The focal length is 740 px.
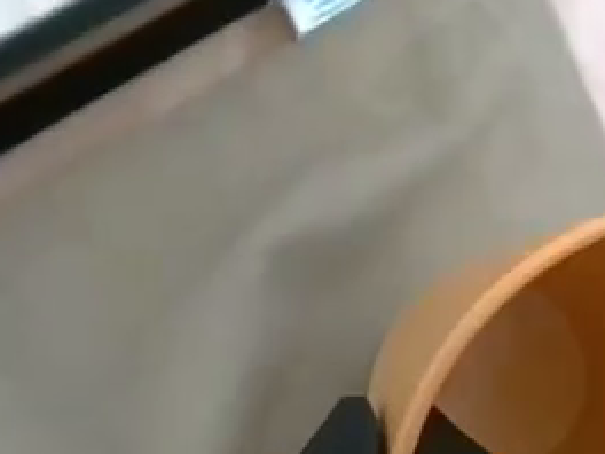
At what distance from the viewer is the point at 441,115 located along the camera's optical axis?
204 millimetres

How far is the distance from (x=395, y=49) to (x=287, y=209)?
0.198 ft

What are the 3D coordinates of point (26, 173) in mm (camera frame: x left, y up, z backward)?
(61, 11, -166)

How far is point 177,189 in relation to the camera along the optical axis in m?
0.175

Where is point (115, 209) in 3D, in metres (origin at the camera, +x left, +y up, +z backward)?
(0.042, 0.004, -0.169)

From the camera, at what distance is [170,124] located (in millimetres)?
181

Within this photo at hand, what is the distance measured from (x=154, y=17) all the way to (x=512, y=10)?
11.0 centimetres

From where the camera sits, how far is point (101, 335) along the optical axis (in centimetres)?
15.9

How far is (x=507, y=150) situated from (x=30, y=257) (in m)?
0.128

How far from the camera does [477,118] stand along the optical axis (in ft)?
0.683

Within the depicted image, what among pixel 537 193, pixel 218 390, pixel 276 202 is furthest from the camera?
pixel 537 193

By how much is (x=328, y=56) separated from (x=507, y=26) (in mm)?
59

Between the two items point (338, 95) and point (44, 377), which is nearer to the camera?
point (44, 377)

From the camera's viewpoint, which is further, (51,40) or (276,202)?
(276,202)

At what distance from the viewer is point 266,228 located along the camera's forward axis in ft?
0.577

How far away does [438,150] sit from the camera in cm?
20.0

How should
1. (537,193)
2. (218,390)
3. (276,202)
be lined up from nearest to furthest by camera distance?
1. (218,390)
2. (276,202)
3. (537,193)

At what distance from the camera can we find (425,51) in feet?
0.693

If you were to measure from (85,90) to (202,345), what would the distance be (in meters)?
0.066

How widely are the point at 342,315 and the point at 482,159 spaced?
62 millimetres

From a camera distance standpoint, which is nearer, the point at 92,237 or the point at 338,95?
the point at 92,237

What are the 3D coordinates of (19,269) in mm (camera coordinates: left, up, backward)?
(61, -9, -159)

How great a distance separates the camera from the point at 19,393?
152 millimetres
